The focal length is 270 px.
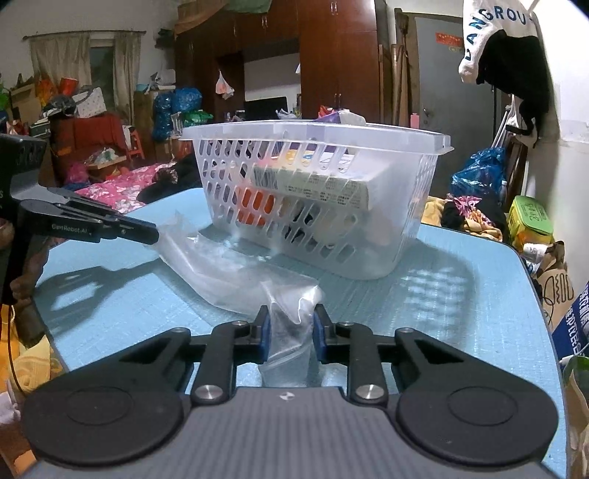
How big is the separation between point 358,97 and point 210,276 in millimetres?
2401

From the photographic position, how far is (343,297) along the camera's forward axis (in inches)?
8.53

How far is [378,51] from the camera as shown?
6.031 ft

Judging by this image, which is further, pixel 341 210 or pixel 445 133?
pixel 445 133

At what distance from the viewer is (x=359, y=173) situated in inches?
7.26

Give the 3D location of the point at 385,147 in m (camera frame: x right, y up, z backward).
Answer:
(0.058, 0.062, -0.158)

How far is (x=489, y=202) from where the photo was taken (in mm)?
957

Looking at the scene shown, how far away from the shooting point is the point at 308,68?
220.8 cm

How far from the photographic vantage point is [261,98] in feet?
10.052

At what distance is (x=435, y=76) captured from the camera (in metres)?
1.903

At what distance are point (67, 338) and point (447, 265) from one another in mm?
363

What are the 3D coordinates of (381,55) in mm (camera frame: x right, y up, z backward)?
(775, 1662, -1884)

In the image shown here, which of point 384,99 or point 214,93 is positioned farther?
point 214,93

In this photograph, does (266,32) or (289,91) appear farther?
(289,91)

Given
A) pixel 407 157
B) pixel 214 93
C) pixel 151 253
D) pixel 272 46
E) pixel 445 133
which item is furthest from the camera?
pixel 214 93

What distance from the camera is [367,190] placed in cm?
18.8

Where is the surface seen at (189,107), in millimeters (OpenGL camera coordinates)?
(-1201, 1620, -2760)

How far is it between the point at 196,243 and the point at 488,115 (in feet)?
8.910

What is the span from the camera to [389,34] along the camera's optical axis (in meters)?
2.018

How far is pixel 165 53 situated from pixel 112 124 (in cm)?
151.5

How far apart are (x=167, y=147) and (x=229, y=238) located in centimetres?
321.4

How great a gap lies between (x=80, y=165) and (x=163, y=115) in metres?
1.197

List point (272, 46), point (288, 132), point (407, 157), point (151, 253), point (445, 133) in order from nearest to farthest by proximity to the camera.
point (407, 157) < point (288, 132) < point (151, 253) < point (445, 133) < point (272, 46)
